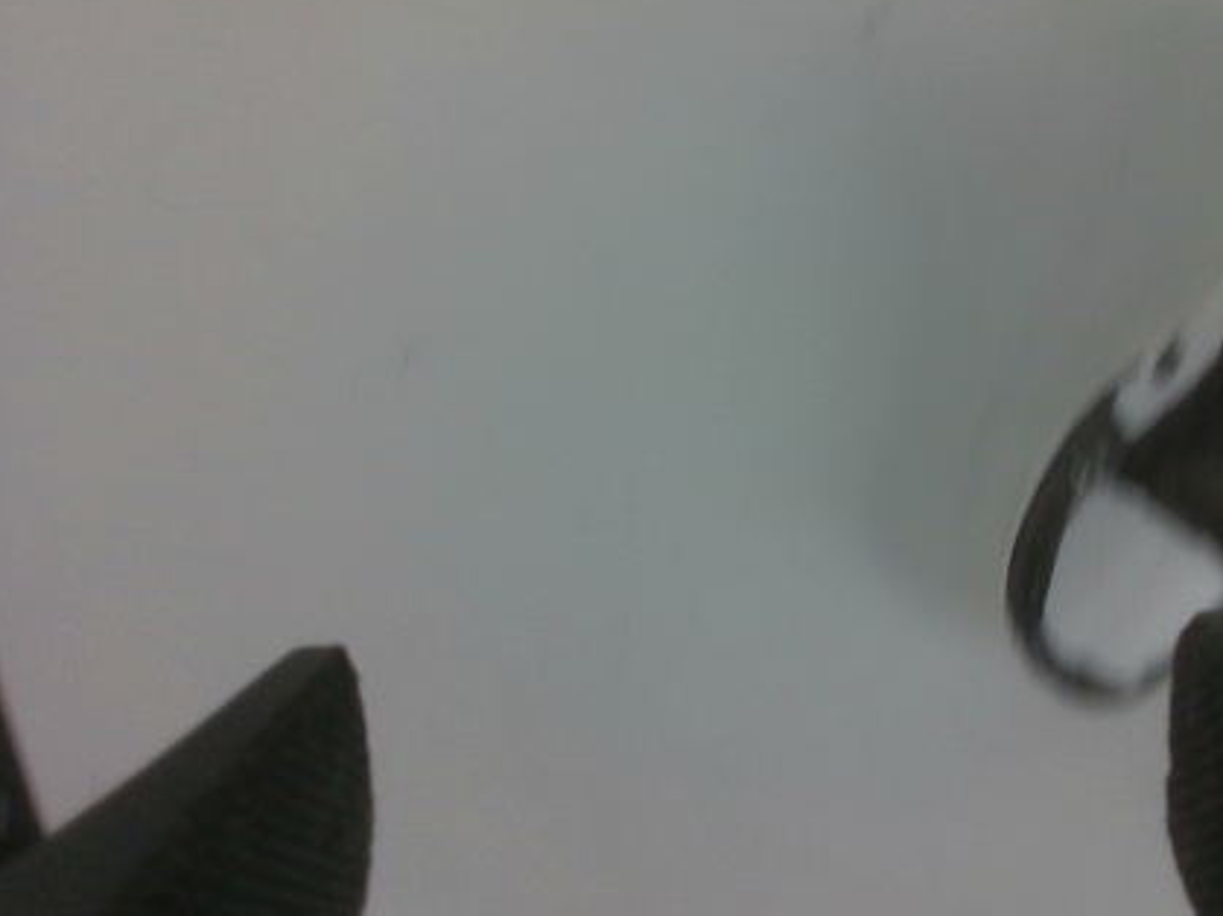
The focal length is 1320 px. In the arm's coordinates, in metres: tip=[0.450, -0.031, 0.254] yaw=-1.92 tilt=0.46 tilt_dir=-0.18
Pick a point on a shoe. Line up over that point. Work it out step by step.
Shoe: pixel (1206, 450)
Where the gripper would land: (833, 586)
Offset right in the picture ≈ 0.083 m
Offset up in the picture ≈ 0.030 m
Picture right, in the arm's axes = (cos(yaw), sin(yaw)) = (cos(-1.92), sin(-1.92)) = (-0.342, -0.940)
Picture up, in the arm's axes = (-sin(yaw), cos(yaw)) = (0.940, -0.342)
Move = offset right * picture right + offset up * picture up = 0.083 * (-0.342, -0.940) + 0.030 * (0.940, -0.342) = (0.000, -0.088) m
Target = tip + move = (0.450, -0.031) + (0.000, -0.088) = (0.450, -0.119) m
Length of the move = sqrt(0.000^2 + (-0.088)^2) = 0.088 m
Lined up to begin with (within 0.02 m)? 0.088 >= 0.02, so no
